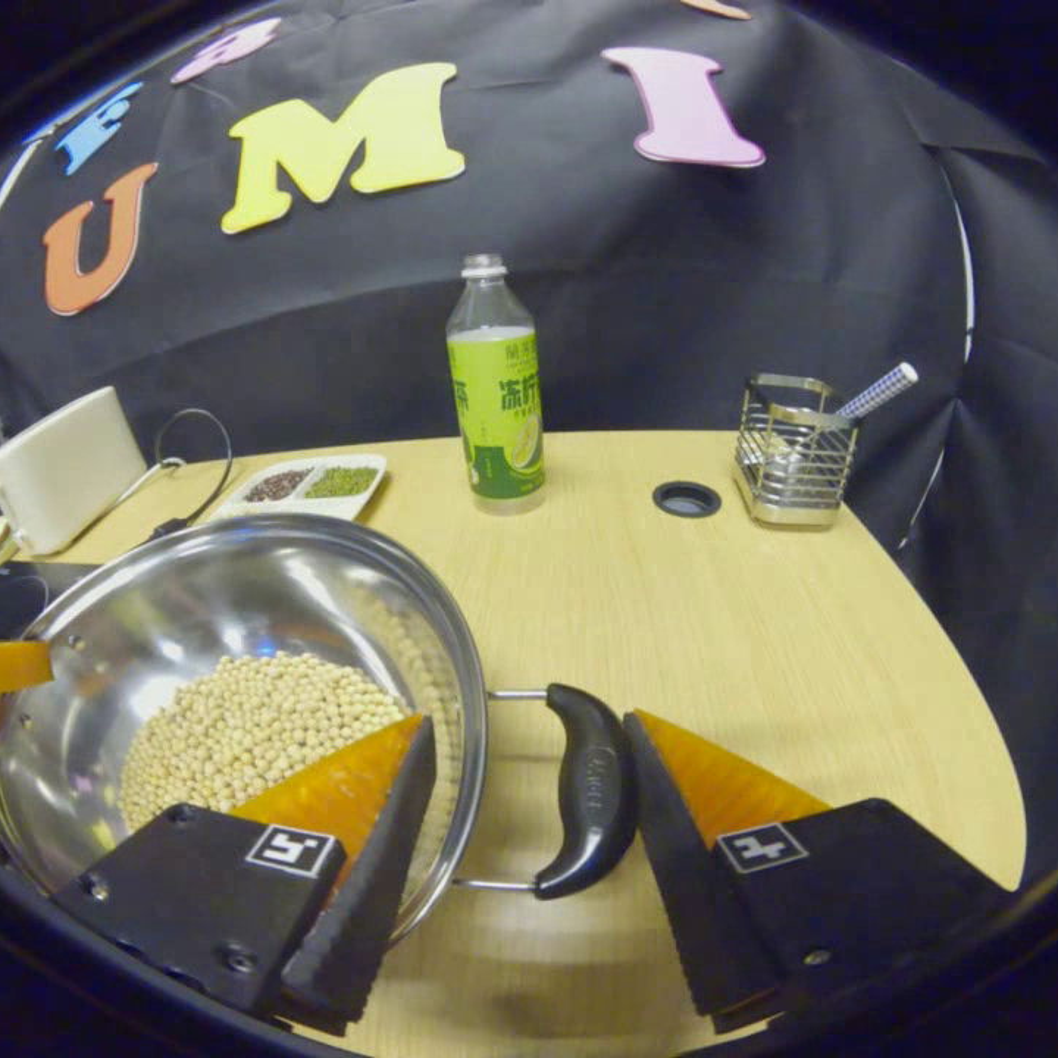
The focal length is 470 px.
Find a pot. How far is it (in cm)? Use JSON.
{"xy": [271, 582], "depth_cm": 22.5}
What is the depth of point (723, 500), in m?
0.356
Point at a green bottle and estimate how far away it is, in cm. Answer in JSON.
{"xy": [492, 325], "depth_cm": 28.4}
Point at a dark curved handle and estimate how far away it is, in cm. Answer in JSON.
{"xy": [597, 791], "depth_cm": 10.9}
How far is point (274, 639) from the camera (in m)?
0.228
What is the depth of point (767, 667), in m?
0.213
